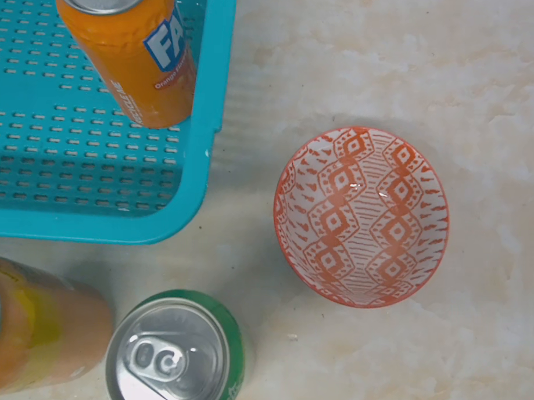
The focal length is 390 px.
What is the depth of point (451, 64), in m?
0.349
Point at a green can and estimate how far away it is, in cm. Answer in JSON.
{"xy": [178, 362], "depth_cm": 17.3}
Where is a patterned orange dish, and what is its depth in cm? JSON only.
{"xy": [360, 205], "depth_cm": 30.0}
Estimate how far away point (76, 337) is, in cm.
22.8
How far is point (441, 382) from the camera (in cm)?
28.7
